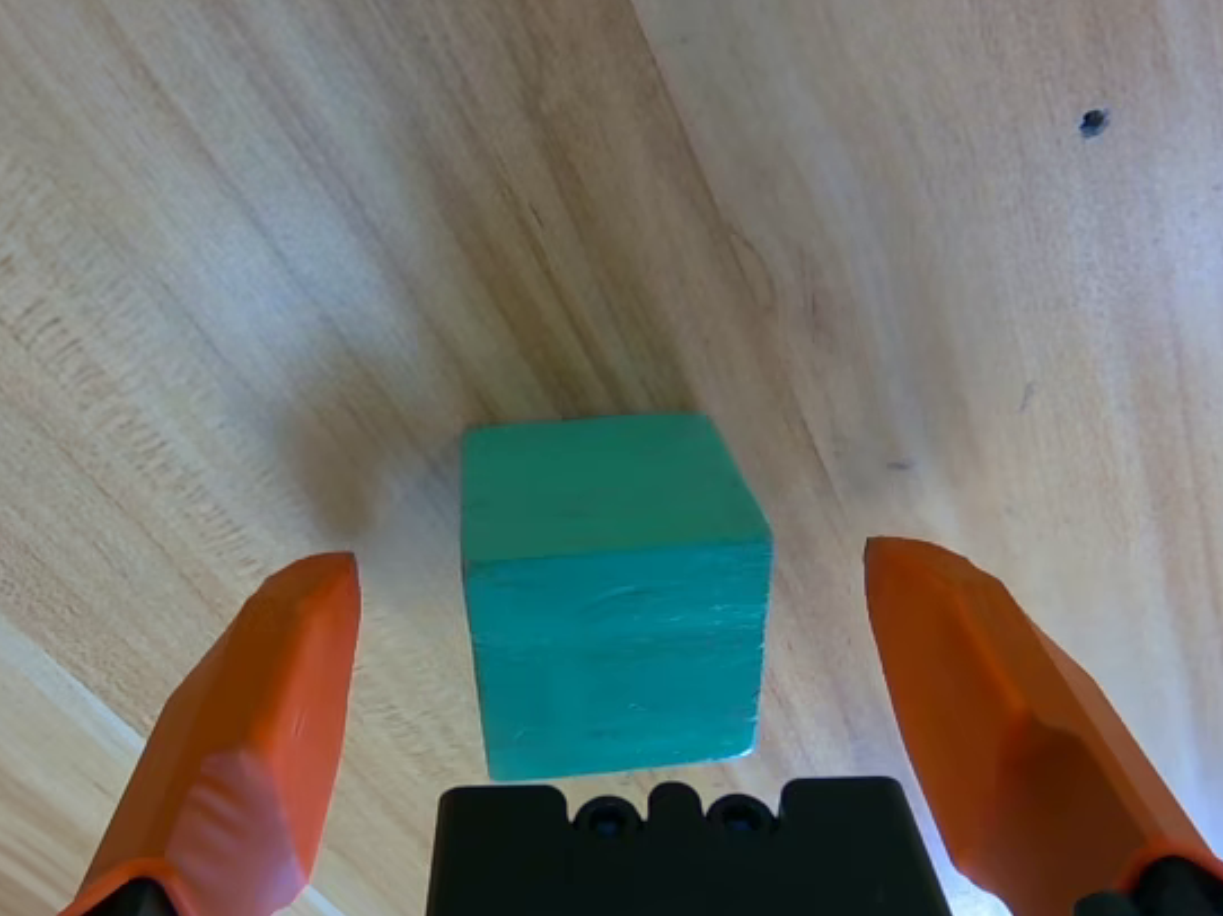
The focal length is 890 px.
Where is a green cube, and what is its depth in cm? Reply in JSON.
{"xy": [612, 587], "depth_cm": 11.5}
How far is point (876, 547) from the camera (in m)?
0.14
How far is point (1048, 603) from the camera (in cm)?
17.7
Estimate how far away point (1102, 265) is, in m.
0.14
